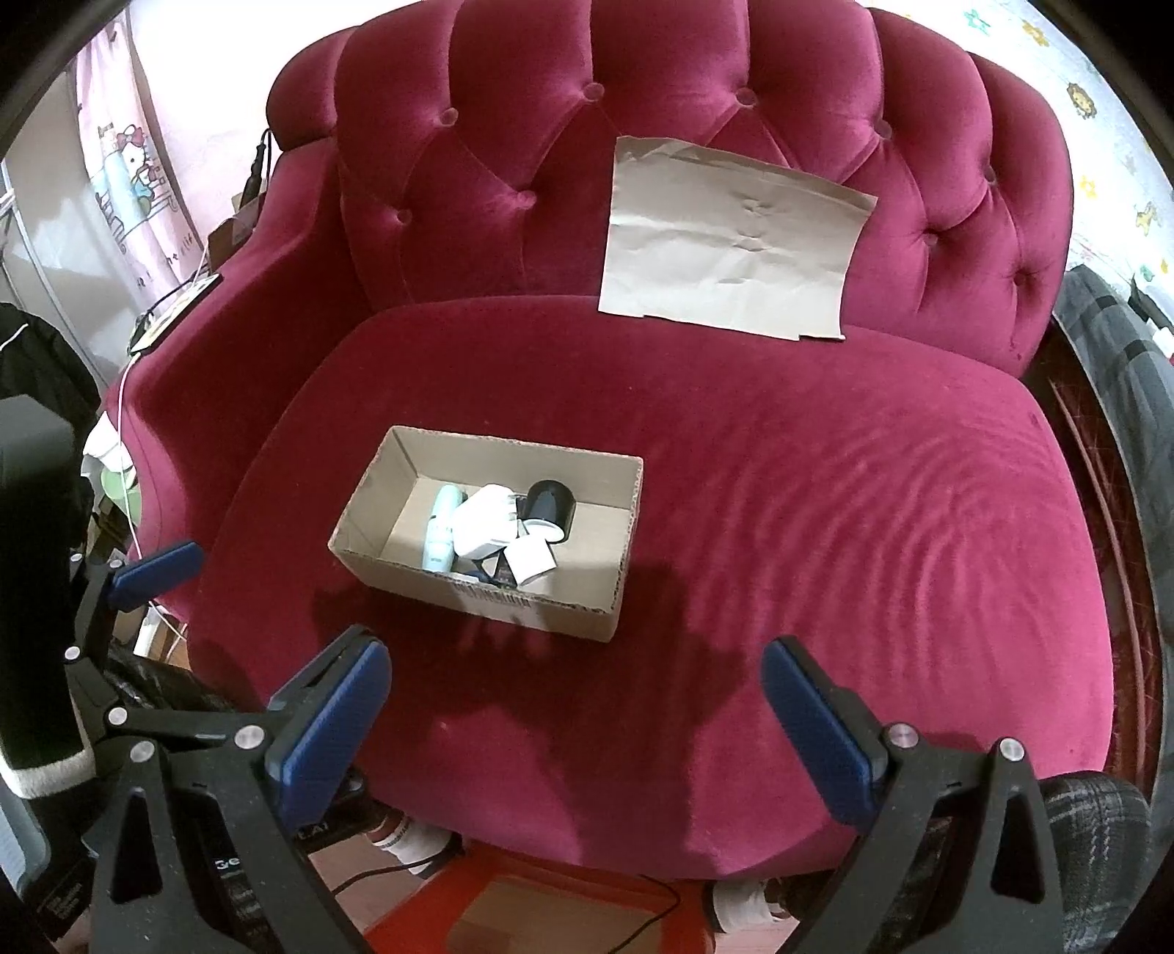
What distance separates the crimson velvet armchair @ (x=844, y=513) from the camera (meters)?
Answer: 0.351 m
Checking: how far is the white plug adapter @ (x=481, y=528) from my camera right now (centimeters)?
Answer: 32.3 cm
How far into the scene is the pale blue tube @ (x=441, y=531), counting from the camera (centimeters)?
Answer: 34.4 cm
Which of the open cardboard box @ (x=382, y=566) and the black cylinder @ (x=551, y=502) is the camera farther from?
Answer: The black cylinder
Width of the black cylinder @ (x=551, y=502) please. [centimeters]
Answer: 4.2 cm
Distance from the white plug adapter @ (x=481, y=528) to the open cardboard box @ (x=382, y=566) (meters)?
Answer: 0.078 m
